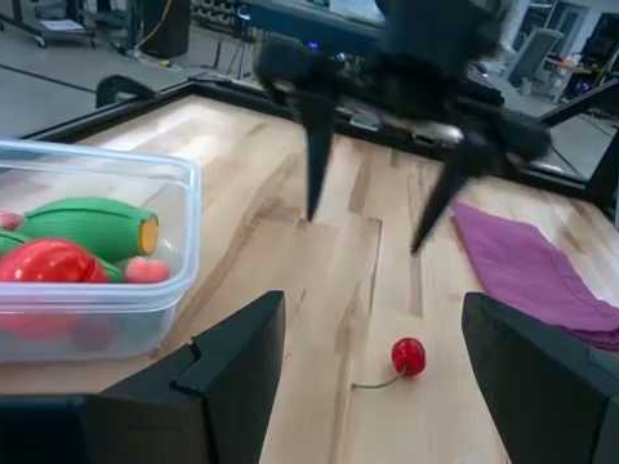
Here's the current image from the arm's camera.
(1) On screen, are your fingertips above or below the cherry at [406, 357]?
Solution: above
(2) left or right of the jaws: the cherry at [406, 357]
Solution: right
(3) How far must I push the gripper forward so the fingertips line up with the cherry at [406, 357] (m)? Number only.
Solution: 0.125
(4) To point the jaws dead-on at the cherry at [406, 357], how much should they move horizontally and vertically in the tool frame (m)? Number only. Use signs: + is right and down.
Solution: (0.033, 0.107)
